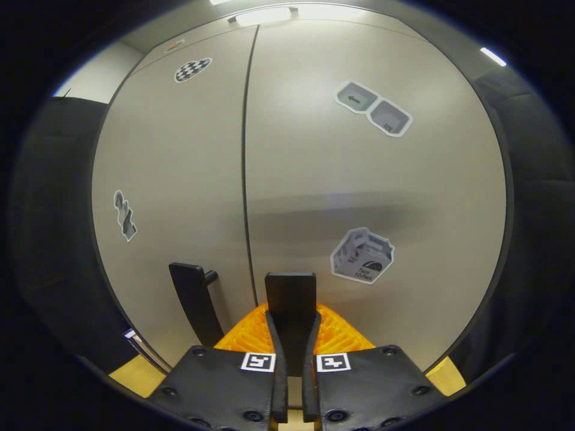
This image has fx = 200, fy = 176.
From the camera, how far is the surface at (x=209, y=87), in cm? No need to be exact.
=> Around 14cm.
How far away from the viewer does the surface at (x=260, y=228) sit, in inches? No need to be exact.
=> Around 6in.
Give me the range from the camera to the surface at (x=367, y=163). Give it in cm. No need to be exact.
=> Around 12cm.
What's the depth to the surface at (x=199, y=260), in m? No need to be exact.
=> Around 0.16m.
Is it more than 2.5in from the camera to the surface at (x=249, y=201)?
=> Yep.
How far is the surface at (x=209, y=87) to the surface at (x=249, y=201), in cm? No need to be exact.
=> Around 14cm.
